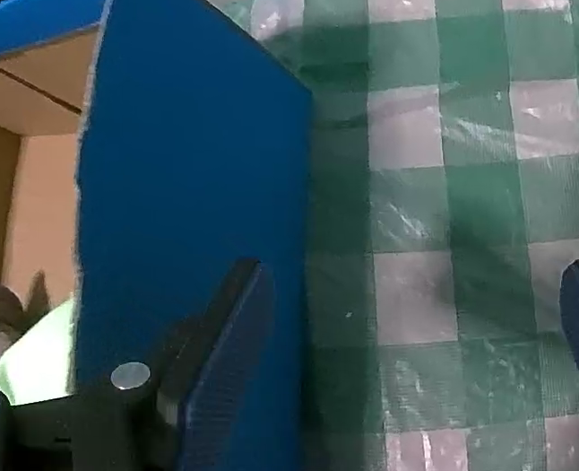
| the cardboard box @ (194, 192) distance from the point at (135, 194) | 2.3 cm |
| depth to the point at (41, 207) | 30.1 cm |
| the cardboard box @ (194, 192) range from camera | 14.9 cm |
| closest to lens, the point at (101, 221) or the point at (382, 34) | the point at (101, 221) |
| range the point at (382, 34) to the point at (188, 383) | 18.3 cm |
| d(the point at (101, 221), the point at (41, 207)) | 21.1 cm |
